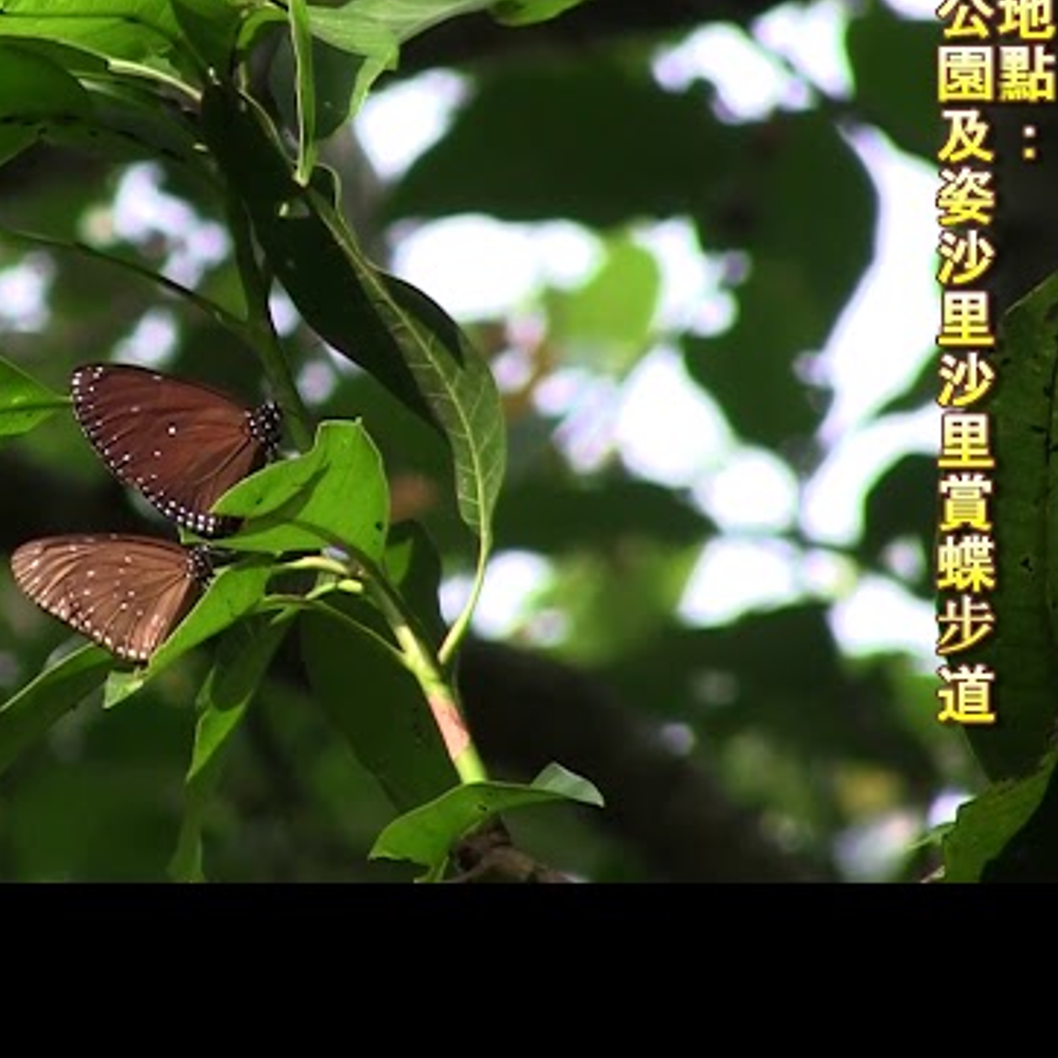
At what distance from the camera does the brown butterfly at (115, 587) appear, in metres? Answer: 0.799 m
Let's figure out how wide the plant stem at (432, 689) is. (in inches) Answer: 0.3 in
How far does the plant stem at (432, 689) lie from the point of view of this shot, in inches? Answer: 31.1 in
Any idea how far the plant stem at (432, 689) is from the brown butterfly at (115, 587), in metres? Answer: 0.074 m
